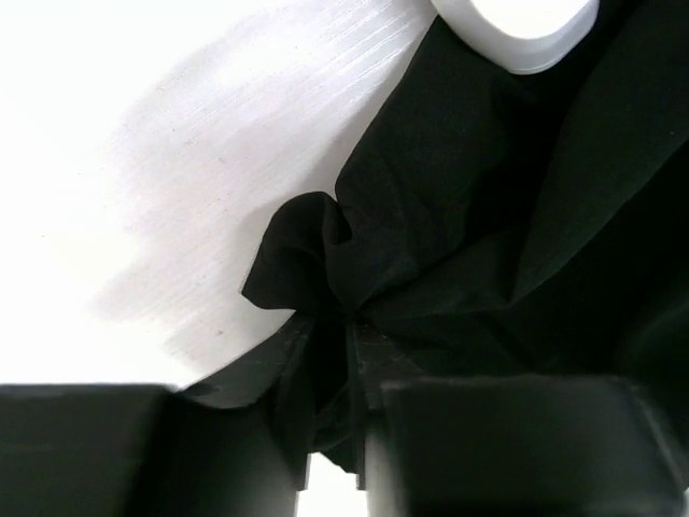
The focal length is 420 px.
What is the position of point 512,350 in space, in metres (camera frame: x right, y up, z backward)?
(0.066, -0.036, -0.167)

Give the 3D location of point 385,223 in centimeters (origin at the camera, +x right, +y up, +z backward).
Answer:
(1.3, 1.2, -14.1)

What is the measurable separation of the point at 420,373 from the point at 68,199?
12.9cm

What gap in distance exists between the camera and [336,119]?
0.463ft

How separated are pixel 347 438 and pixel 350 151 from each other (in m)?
0.112

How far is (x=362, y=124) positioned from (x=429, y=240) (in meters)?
0.046

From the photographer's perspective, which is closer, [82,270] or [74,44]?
[74,44]

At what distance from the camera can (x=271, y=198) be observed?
151mm

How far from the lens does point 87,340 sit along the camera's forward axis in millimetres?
168

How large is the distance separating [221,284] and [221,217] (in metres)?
0.028

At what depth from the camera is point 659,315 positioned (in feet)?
0.515

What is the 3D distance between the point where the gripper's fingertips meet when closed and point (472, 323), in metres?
0.056

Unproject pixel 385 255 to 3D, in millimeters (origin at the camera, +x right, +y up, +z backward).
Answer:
(13, 2, -141)

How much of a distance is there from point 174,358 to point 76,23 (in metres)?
0.123

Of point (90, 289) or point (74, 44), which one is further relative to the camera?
point (90, 289)

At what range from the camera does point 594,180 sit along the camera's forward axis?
12.7 cm

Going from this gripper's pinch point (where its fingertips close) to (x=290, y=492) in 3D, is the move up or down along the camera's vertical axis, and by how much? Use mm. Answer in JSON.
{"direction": "down", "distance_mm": 28}

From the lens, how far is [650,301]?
0.156m

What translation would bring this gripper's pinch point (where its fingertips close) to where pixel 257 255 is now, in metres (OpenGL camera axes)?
(-0.026, 0.018, -0.002)

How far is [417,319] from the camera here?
6.28 inches

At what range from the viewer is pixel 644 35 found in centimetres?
11.6

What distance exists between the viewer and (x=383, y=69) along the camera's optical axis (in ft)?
0.446

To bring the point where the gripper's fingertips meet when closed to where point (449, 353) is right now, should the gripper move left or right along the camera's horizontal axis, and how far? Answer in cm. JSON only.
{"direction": "right", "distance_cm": 4.6}

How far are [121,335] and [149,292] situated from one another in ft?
0.080

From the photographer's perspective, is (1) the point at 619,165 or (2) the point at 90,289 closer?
(1) the point at 619,165
